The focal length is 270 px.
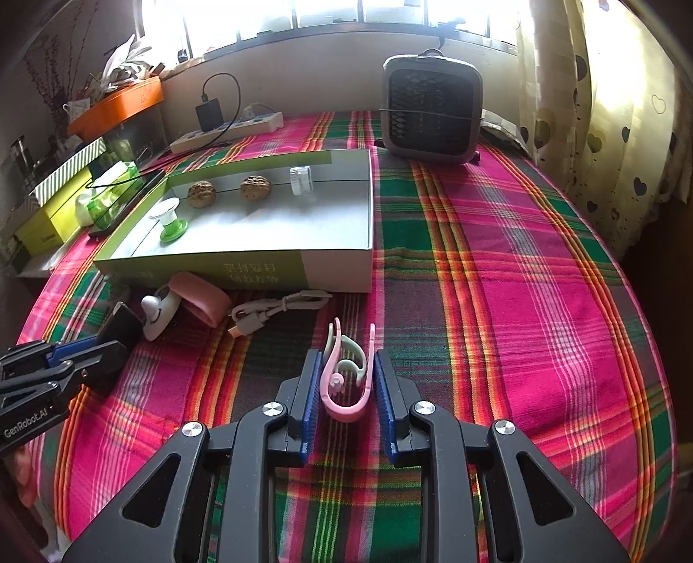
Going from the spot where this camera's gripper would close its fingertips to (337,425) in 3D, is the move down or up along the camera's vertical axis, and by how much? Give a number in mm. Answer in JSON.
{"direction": "down", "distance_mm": 27}

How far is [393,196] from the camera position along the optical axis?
9.22 inches

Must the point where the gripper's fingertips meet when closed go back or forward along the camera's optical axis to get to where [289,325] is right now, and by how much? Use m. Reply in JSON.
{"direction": "forward", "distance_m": 0.023}

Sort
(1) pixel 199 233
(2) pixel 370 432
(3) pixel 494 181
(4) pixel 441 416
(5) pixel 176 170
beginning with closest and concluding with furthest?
(4) pixel 441 416 → (2) pixel 370 432 → (1) pixel 199 233 → (3) pixel 494 181 → (5) pixel 176 170

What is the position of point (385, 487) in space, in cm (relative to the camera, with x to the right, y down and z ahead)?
(1.8, 8.7, 9.3)

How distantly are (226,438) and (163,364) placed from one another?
4.10 inches

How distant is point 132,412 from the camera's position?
11.4 cm

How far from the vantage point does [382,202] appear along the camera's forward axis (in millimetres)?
228

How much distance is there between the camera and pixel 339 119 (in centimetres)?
44.5

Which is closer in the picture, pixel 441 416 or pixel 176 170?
pixel 441 416

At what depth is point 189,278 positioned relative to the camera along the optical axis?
0.15 metres

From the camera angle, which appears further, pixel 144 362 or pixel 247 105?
pixel 247 105

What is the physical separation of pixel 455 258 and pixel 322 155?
0.514 feet

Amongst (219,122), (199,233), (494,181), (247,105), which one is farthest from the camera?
(247,105)

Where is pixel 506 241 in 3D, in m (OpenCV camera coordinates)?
(0.133, -0.041, 0.188)

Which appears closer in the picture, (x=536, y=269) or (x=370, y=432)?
(x=370, y=432)

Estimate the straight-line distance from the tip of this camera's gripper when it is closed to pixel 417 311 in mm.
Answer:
54

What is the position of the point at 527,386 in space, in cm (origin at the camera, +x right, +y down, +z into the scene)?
(10.0, 5.3, 11.4)

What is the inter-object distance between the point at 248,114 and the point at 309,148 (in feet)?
0.75

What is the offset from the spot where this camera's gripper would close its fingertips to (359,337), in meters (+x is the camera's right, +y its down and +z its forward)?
(0.007, -0.011, 0.015)

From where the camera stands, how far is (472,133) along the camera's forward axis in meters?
0.23

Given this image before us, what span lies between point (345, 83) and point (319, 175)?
384mm

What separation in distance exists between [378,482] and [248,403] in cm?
7.5

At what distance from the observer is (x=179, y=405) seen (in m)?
0.12

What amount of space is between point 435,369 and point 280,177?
229mm

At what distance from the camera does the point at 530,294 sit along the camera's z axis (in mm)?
153

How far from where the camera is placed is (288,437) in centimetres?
7.1
